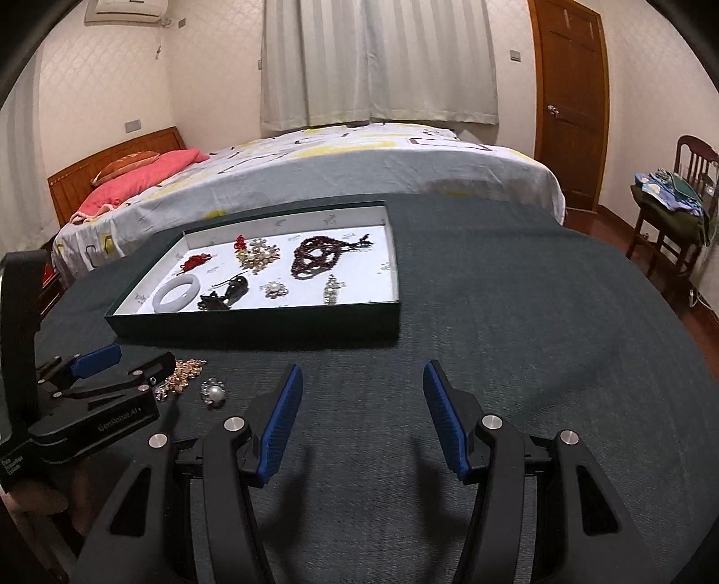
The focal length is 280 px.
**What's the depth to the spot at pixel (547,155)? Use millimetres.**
1565

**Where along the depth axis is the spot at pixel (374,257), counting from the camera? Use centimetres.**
29.7

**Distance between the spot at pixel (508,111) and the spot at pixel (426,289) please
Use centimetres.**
204.9

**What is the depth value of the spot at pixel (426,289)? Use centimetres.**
24.8

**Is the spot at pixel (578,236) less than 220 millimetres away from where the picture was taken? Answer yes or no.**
no

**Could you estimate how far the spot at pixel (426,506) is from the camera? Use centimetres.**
11.0

